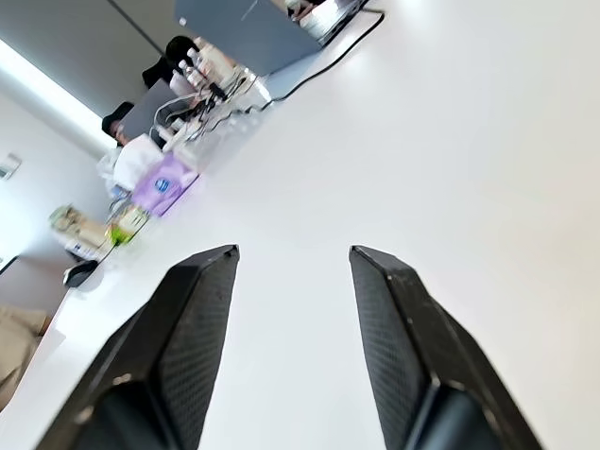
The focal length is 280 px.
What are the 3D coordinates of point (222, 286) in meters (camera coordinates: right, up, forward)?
(-0.023, -0.018, 0.084)

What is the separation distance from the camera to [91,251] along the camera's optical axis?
2.434 feet

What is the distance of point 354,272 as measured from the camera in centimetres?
9.6

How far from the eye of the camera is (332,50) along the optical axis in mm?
499

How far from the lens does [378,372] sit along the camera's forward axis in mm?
70

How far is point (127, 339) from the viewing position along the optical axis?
2.24 inches

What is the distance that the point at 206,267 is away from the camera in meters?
0.074

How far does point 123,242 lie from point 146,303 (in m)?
0.735

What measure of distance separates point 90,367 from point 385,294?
0.064m

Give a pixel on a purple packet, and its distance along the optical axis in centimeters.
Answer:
[163, 183], 55.9 centimeters

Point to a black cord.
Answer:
[334, 63]

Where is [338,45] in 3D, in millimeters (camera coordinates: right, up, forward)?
(64, 295, 490)

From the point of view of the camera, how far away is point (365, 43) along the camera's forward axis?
1.353 feet

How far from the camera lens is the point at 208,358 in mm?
71
